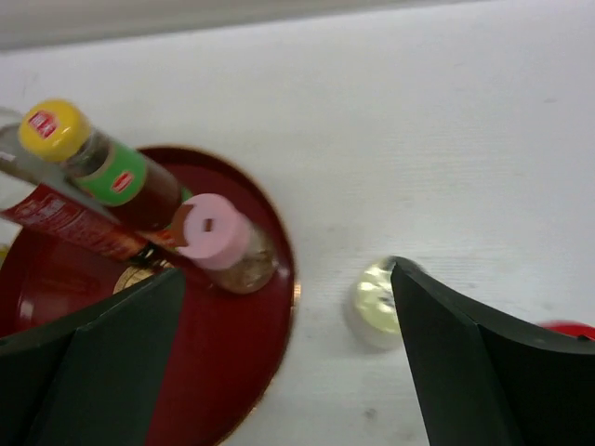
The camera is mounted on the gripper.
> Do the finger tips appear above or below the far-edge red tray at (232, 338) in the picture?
above
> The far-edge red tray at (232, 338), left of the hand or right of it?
left
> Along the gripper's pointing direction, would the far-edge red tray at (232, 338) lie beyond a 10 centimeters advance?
no
